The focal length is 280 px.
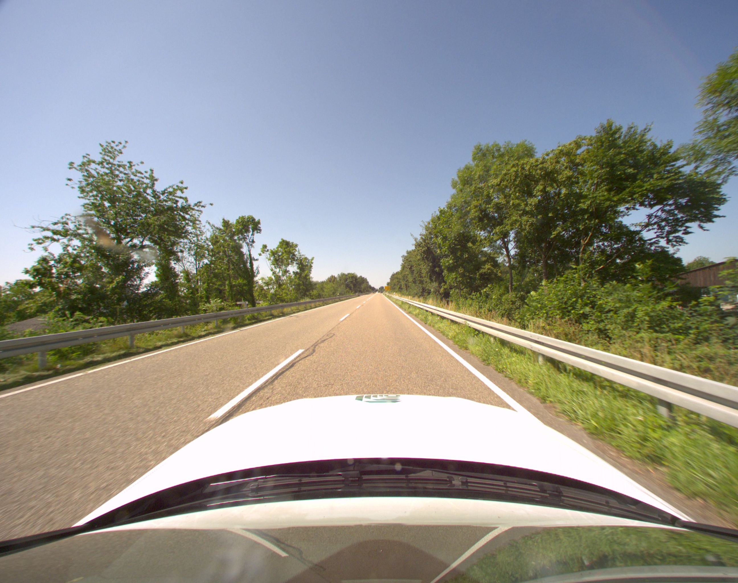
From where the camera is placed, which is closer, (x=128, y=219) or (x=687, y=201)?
(x=687, y=201)

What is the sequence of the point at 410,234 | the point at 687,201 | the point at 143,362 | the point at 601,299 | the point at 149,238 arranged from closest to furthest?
the point at 143,362 < the point at 601,299 < the point at 687,201 < the point at 149,238 < the point at 410,234

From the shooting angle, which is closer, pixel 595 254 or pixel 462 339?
pixel 462 339

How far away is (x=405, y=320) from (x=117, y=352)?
10.9 meters

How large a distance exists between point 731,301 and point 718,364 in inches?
51.3

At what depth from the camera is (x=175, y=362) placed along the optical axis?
627 centimetres

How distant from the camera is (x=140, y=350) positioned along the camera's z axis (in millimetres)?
7647

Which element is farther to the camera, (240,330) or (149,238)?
(149,238)

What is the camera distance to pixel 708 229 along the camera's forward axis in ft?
30.6

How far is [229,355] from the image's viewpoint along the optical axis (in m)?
6.84

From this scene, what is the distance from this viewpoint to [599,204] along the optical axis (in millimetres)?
10202

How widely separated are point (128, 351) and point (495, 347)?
30.0 feet

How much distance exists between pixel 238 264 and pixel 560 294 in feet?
106

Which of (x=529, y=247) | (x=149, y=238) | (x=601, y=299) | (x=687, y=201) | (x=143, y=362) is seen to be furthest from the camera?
(x=149, y=238)

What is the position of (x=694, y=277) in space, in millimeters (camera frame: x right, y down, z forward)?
(32984, -1257, 28445)

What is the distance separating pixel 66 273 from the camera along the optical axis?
1151 cm

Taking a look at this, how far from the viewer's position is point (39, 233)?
12.1m

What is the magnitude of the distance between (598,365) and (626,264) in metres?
13.2

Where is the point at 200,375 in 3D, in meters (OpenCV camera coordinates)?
(-3.26, 1.58, 5.17)

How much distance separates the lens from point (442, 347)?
24.2 feet

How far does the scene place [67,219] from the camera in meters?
13.2

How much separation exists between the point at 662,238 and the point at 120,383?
54.1 ft

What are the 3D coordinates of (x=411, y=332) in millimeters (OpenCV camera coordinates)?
(1400, 1550, 10280)
